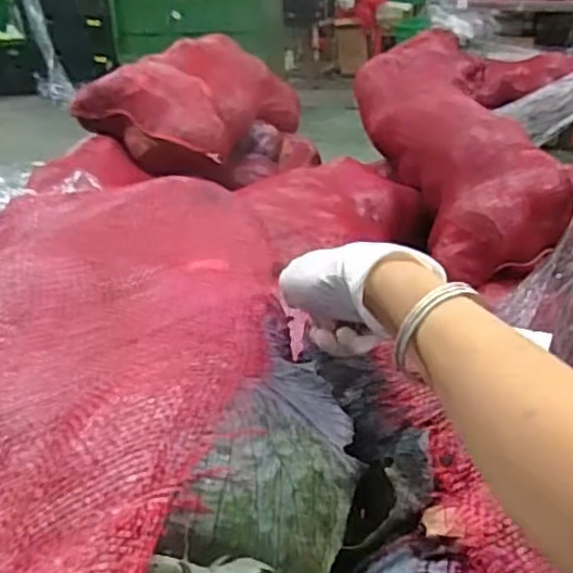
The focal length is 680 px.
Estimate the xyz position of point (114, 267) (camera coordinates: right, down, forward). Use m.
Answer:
(-0.143, -0.015, 0.595)

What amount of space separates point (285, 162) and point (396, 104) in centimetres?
40.9

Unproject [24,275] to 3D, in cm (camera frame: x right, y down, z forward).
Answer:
(-21.6, -0.8, 59.6)

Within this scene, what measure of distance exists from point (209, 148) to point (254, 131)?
0.910 feet

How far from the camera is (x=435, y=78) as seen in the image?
178.5 cm

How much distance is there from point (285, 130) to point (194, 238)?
1.536m

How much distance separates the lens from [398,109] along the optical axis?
1775 mm

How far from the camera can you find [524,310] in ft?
4.235

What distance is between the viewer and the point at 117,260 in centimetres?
60.4

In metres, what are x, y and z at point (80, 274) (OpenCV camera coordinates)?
(-0.169, -0.009, 0.589)

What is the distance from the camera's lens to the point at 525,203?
4.770 ft

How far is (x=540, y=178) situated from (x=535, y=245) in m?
0.146

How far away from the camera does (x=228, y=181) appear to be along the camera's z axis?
1.918 metres

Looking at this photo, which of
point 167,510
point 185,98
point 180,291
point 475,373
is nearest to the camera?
point 475,373

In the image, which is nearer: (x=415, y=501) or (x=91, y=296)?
(x=415, y=501)

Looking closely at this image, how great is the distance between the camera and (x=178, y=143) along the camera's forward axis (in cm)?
180.4

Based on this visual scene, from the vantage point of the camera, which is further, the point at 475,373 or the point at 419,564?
the point at 419,564

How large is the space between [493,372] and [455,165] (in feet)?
4.303

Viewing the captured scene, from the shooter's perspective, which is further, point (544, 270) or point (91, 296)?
point (544, 270)

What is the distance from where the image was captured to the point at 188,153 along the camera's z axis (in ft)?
6.096

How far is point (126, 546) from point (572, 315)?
133.4 cm

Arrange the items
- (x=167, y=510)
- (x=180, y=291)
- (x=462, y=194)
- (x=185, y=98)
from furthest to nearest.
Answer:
(x=185, y=98) > (x=462, y=194) > (x=180, y=291) > (x=167, y=510)

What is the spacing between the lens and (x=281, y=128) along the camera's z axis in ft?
6.923
